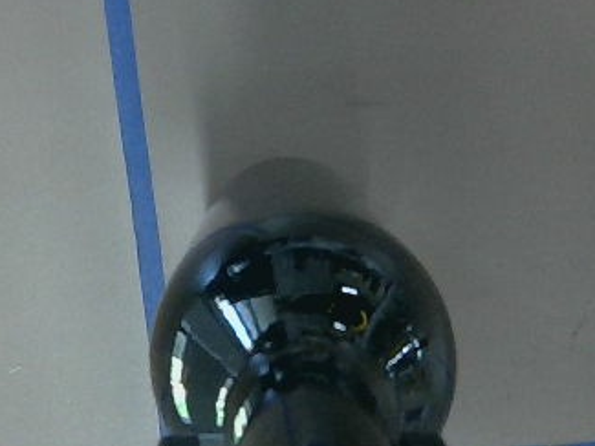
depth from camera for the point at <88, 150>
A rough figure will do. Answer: 34 centimetres
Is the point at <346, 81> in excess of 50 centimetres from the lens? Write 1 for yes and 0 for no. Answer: 0
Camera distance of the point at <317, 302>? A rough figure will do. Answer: 19 centimetres
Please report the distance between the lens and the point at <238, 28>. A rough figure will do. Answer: 33 centimetres
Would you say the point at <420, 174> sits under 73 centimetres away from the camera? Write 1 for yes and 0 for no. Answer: 1
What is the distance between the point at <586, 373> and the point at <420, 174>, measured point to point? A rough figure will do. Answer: 11 centimetres
